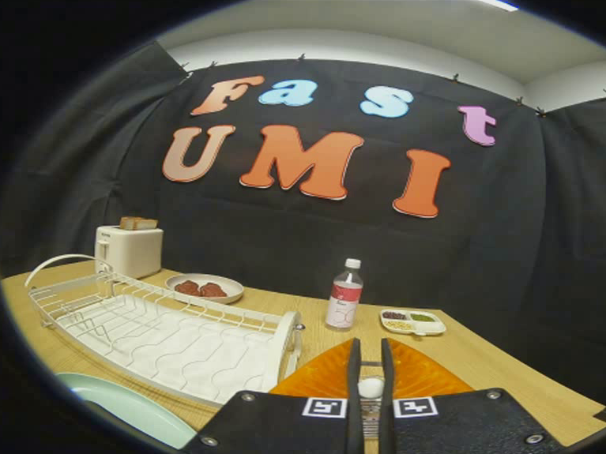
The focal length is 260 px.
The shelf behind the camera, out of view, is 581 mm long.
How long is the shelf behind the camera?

The shelf behind the camera is 581 mm long.

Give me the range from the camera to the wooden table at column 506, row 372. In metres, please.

approximately 0.288 m

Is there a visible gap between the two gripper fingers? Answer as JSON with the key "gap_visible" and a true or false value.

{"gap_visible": true}

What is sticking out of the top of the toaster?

Slices of bread

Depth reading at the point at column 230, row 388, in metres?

approximately 0.229 m

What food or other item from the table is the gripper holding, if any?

Nothing from the table

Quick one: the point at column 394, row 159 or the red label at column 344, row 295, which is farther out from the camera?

the point at column 394, row 159

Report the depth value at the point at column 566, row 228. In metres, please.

approximately 0.529 m

